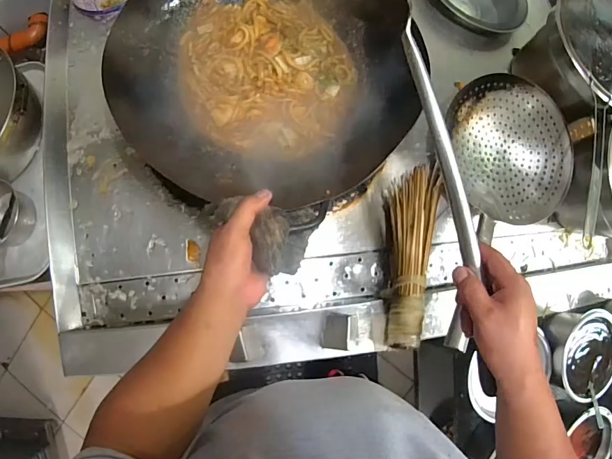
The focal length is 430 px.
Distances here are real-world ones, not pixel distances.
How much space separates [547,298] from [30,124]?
3.236ft

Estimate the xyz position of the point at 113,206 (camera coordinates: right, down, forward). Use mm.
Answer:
(-318, -42, 664)

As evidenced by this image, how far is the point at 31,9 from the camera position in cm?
110.6

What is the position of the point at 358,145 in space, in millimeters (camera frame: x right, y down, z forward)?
(67, -106, 534)

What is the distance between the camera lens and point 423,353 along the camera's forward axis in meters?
0.991

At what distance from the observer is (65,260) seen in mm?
631

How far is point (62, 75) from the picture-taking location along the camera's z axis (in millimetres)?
666

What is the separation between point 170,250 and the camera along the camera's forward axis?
2.208 feet

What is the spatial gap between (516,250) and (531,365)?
42.9 cm

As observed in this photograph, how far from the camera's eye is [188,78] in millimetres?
599

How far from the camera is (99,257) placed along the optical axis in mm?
655

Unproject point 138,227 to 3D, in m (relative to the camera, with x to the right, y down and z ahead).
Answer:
(-0.274, -0.006, 0.667)

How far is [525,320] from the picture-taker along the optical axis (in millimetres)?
361

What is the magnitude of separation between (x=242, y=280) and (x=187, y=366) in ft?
0.354

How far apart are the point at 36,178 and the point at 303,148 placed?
19.69 inches

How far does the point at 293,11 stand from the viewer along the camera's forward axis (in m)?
0.629
